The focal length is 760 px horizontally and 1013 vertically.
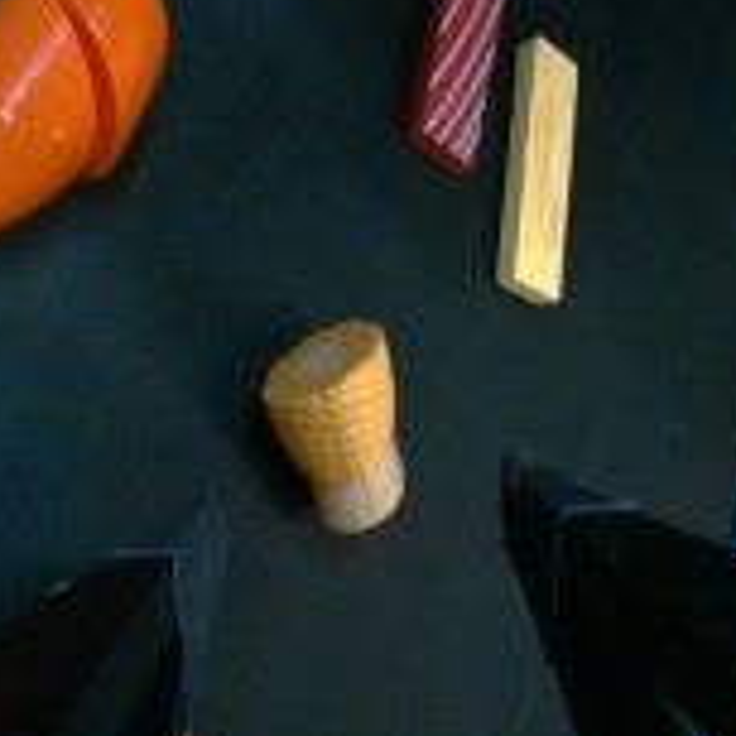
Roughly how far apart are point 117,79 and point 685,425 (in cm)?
26.7

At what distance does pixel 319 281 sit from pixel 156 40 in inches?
2.98

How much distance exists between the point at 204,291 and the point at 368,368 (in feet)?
0.170

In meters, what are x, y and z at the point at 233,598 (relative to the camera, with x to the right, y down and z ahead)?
(-0.040, 0.051, 0.221)

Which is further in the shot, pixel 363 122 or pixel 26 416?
pixel 363 122

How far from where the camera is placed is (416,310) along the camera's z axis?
0.261 meters

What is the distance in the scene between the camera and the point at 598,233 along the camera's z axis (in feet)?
1.025

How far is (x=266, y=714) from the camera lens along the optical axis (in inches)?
8.89

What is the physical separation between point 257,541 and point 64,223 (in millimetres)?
87

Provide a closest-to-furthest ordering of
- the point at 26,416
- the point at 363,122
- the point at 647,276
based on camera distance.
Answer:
the point at 26,416
the point at 363,122
the point at 647,276

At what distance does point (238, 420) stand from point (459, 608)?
0.098 m

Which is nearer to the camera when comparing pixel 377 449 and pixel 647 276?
pixel 377 449

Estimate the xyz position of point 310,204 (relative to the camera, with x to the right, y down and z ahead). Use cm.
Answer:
(-1.8, -3.9, 23.9)

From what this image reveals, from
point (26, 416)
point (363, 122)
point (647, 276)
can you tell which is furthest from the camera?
point (647, 276)

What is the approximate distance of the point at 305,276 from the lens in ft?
0.779

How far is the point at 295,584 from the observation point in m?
0.232

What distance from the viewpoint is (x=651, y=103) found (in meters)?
0.335

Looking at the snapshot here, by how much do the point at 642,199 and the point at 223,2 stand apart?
0.193 meters

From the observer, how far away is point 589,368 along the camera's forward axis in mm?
306

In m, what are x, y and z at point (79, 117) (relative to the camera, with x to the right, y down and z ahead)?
(-0.068, -0.044, 0.175)

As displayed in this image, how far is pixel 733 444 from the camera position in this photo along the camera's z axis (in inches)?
14.14

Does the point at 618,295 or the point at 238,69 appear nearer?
the point at 238,69

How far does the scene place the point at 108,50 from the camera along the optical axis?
17.7 cm
